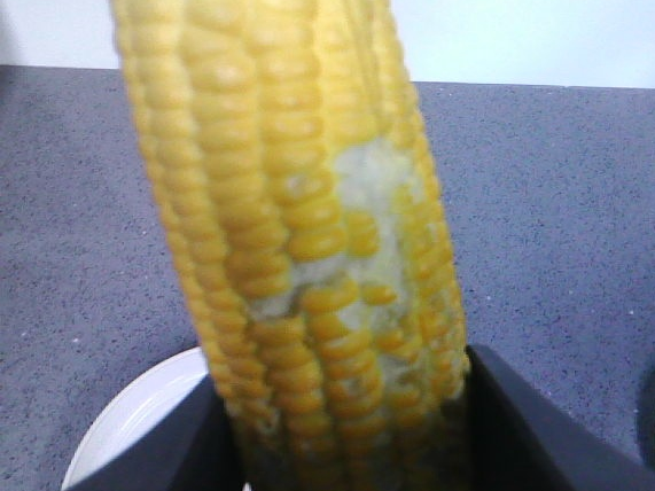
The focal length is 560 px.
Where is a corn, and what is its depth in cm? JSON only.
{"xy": [283, 146], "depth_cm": 7.5}
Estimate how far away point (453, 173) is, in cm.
53.2
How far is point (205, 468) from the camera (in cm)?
8.3
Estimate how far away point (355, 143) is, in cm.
7.8
